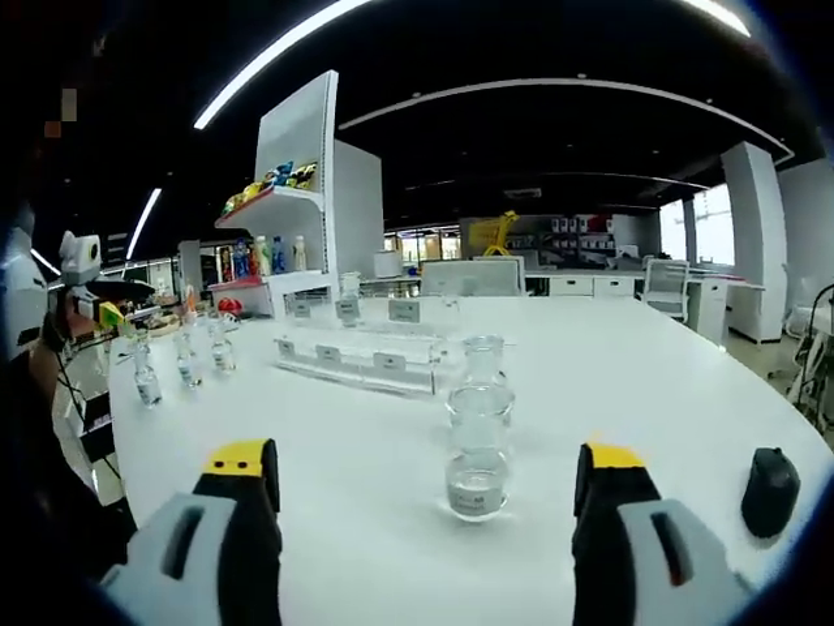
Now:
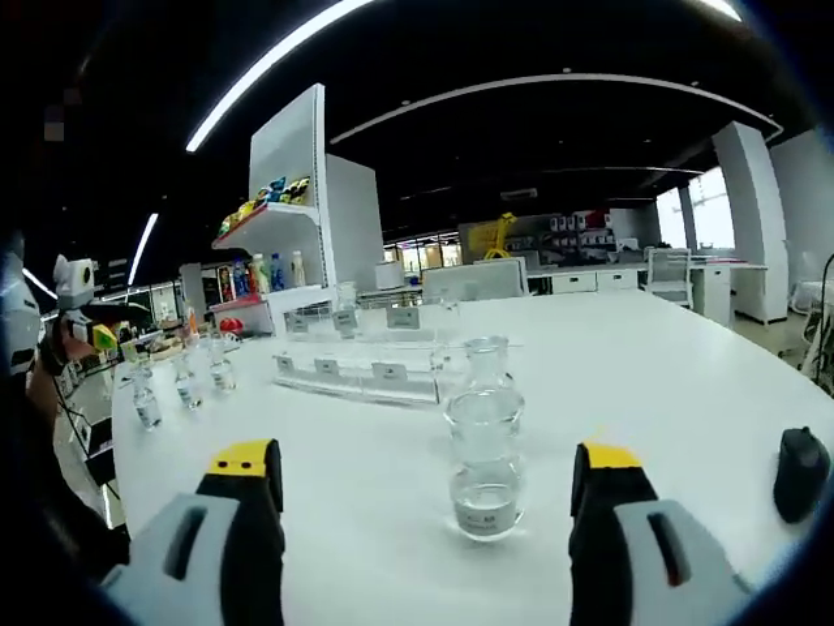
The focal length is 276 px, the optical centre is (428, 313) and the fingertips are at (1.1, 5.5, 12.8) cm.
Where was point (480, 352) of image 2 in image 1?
[478, 350]
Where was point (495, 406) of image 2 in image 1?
[491, 400]
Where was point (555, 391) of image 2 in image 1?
[545, 391]
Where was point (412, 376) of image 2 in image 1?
[410, 367]
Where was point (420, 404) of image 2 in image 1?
[416, 394]
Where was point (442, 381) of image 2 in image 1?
[439, 373]
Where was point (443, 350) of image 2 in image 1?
[441, 344]
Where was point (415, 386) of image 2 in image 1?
[412, 377]
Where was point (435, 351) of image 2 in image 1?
[434, 344]
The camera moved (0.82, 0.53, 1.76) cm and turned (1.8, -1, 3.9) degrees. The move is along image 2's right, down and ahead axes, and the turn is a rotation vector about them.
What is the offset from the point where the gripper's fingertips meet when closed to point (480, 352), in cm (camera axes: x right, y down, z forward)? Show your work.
Same point in image 1: (478, 350)
Lens distortion: small
Without the rotation = (478, 350) rotated by (-1.8, 1, -3.9) degrees = (486, 355)
Disparity in x = 486 - 480 = 6 px, too small to triangulate
Estimated depth ≈ 21.8 cm
Right of the camera = (x - centre x) · depth / focal length = (480 - 428) · 21.8 / 276 = 4.1 cm
Down from the camera = (y - centre y) · depth / focal length = (352 - 313) · 21.8 / 276 = 3.1 cm
Offset = (right, down, depth) - fingertips = (4.1, 3.1, 21.8) - (1.1, 5.5, 12.8) = (3.0, -2.4, 9.0) cm
Is that point where the fingertips would close? no
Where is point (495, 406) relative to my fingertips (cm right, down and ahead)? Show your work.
Same point in image 1: (491, 400)
Lens distortion: small
Without the rotation = (491, 400) rotated by (-1.8, 1, -3.9) degrees = (503, 405)
Disparity in x = 503 - 495 = 8 px, too small to triangulate
Estimated depth ≈ 12.2 cm
Right of the camera ≈ 3.2 cm
Down from the camera ≈ 4.3 cm
Offset = (right, down, depth) - fingertips = (3.2, 4.3, 12.2) - (1.1, 5.5, 12.8) = (2.1, -1.2, -0.6) cm
Is that point where the fingertips would close? maybe
